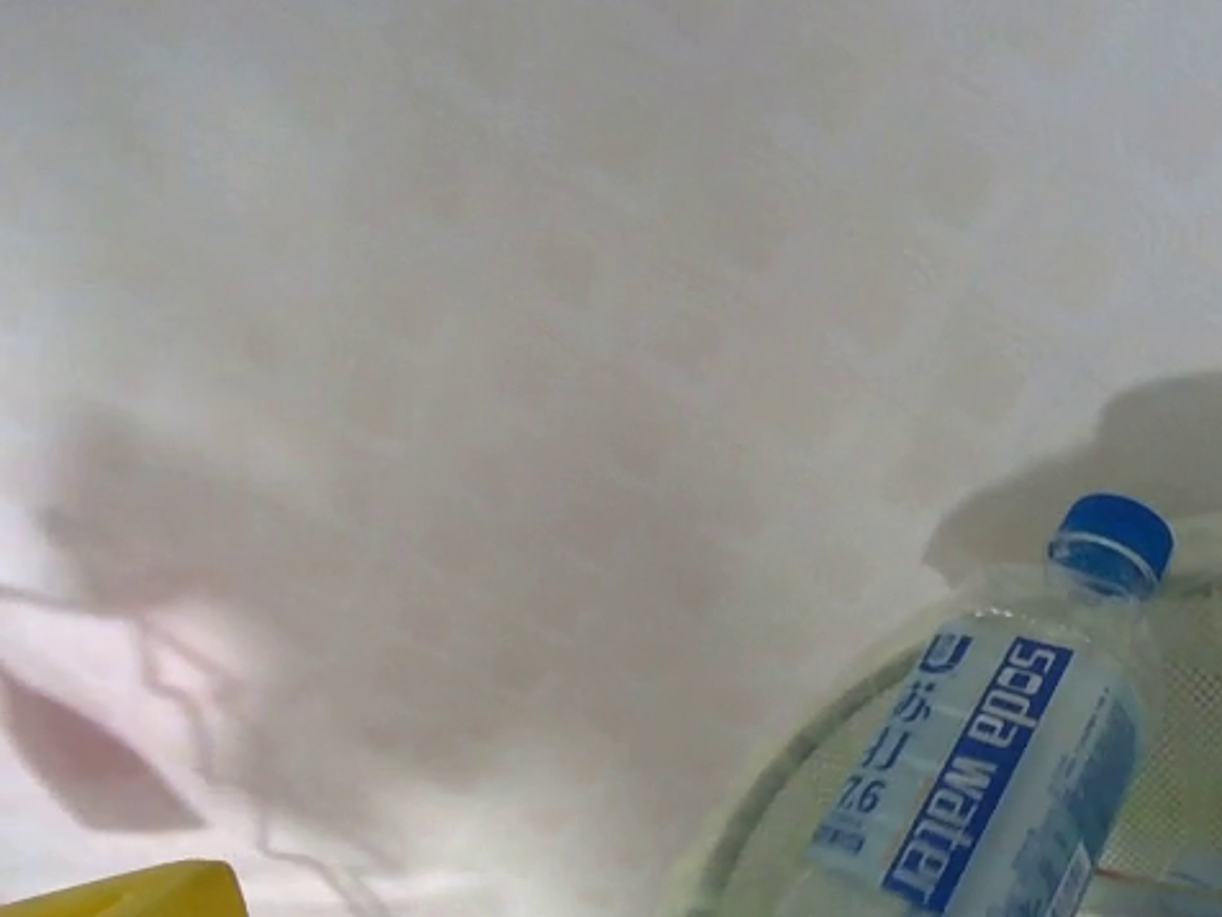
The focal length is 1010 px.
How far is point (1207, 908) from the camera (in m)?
0.334
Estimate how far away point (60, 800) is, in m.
0.587
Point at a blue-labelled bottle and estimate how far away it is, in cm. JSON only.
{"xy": [930, 905], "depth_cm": 22.7}
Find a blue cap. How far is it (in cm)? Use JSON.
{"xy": [1112, 540], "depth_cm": 28.0}
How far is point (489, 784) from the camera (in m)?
0.512
